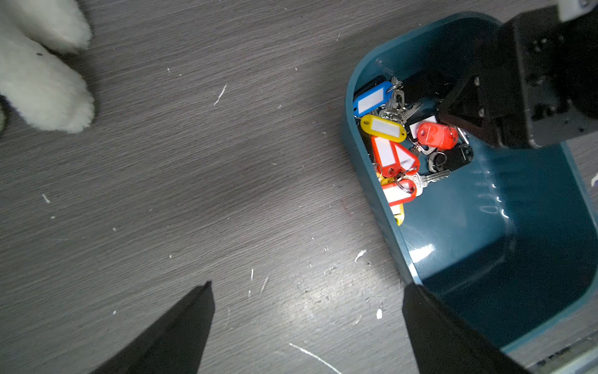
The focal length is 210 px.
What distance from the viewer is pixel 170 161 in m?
0.209

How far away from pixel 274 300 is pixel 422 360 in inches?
6.18

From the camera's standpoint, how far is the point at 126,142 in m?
0.206

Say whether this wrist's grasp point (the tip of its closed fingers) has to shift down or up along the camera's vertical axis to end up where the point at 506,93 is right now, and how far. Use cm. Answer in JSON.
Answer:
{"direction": "up", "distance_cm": 9.4}

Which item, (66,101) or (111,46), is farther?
(111,46)

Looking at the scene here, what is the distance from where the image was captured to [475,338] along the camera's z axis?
0.207 ft

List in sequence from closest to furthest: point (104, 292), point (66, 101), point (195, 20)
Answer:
1. point (66, 101)
2. point (104, 292)
3. point (195, 20)

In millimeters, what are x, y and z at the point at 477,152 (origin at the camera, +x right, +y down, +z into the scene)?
(194, -29, 233)

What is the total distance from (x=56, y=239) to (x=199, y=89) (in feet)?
0.620

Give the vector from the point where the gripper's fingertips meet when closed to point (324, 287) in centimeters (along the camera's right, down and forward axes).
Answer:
(2.1, 5.2, 12.0)

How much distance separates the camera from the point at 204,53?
0.217 metres

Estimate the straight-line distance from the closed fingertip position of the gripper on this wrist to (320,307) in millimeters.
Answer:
140

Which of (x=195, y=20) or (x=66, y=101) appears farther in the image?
(x=195, y=20)

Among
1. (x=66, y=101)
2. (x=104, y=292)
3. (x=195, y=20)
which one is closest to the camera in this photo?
(x=66, y=101)

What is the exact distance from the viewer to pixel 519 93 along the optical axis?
4.13 inches

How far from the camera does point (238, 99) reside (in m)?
0.217

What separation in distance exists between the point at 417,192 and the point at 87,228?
330 mm

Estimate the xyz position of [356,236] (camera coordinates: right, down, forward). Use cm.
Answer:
(5.7, 5.5, 22.1)

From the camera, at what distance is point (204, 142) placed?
0.212m

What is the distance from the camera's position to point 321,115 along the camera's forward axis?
224 mm

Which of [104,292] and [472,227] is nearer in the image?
[104,292]

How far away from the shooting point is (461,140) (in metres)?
0.230

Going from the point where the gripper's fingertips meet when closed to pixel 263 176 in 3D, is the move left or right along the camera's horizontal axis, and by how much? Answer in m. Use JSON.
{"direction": "left", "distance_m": 0.042}

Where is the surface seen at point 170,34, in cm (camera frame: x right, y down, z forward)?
(-13.8, -14.1, 21.5)

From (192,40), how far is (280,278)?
9.72 inches

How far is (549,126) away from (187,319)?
185mm

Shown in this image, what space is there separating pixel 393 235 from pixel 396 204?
0.060 metres
